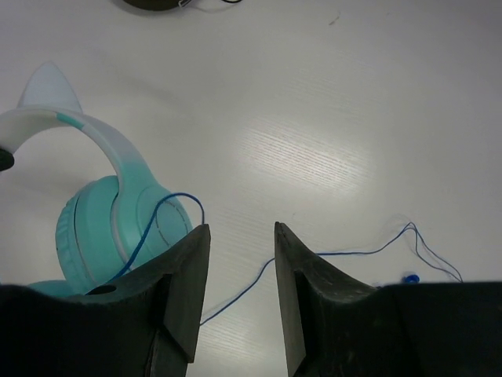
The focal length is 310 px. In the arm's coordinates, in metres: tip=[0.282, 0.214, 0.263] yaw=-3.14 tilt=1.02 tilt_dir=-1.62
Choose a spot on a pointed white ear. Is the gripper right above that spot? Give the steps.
Pointed white ear: at (48, 88)
Spot straight below the gripper: (232, 234)
Error right in the image: about -0.131 m
Error up in the image: about 0.099 m
Image right, in the arm's axes = (cos(yaw), sin(yaw)) = (cos(-3.14), sin(-3.14)) = (-1.000, -0.002)
Image up, in the arm's axes = (-sin(yaw), cos(yaw)) = (0.002, -1.000)
Move = error right * image right + error up * image up = -0.131 * (-1.000, -0.002) + 0.099 * (0.002, -1.000) = (0.131, -0.099) m
New position = tip + move = (0.282, 0.214) + (0.131, -0.099) = (0.413, 0.115) m
Length of the move = sqrt(0.131^2 + (-0.099)^2) = 0.164 m
Lined up (within 0.02 m)? 0.164 >= 0.02, so no
